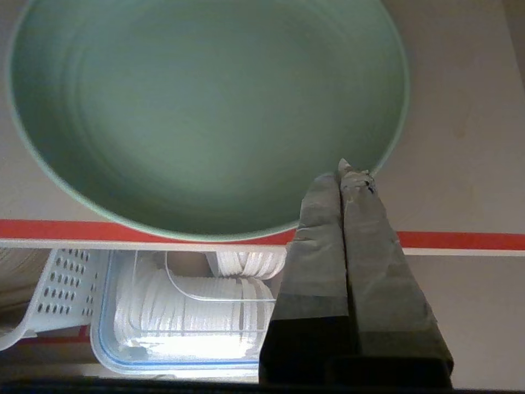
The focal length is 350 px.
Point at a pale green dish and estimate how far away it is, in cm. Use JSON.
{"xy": [196, 102], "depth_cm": 19.6}
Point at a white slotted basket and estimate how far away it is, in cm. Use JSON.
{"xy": [66, 296], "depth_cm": 41.4}
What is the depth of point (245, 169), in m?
0.185
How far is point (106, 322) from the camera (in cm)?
33.0
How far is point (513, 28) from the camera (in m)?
0.243
